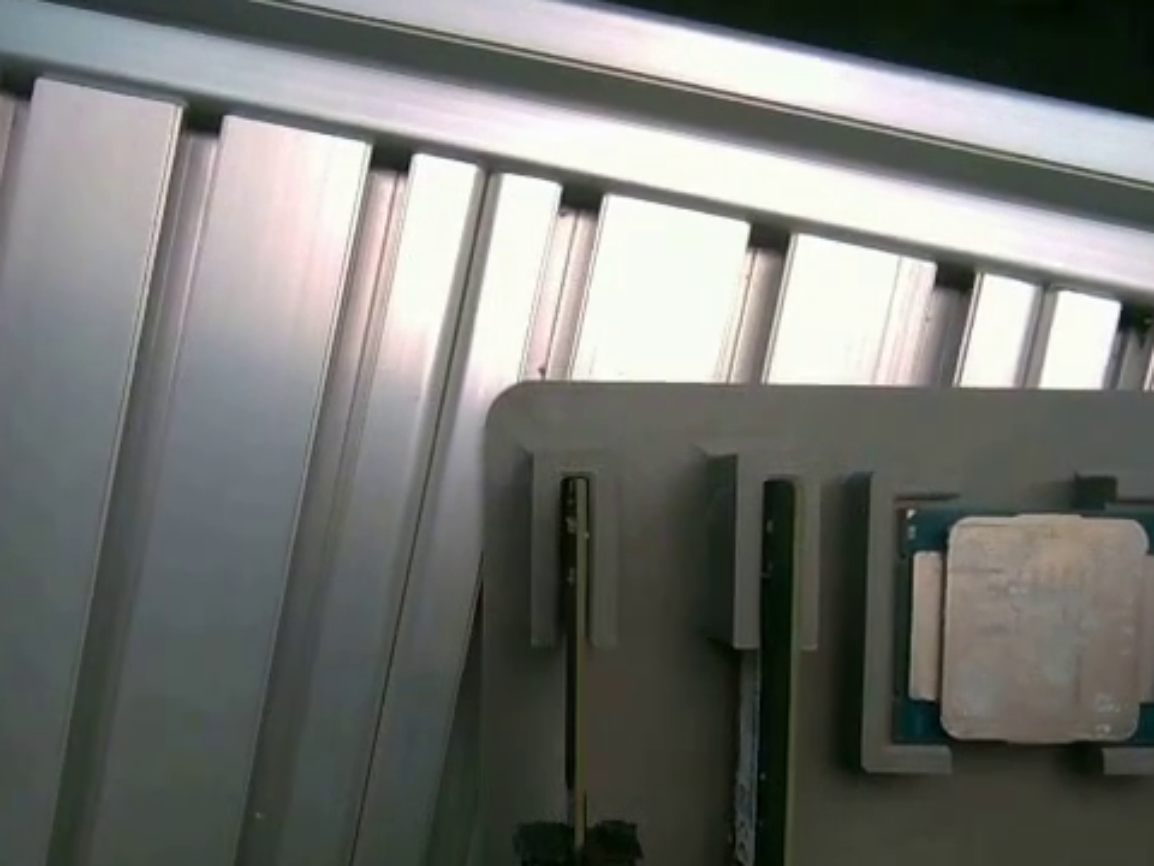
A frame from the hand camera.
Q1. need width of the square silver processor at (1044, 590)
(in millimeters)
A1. roughly 38 mm

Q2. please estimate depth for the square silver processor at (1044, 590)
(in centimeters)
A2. I'd say 17.7 cm.

